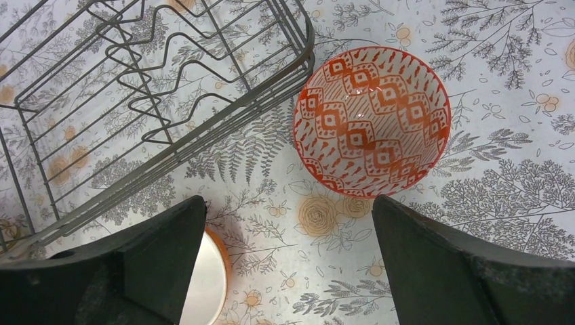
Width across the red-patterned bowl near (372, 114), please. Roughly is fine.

12 cm

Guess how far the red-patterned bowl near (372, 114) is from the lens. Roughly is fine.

27 cm

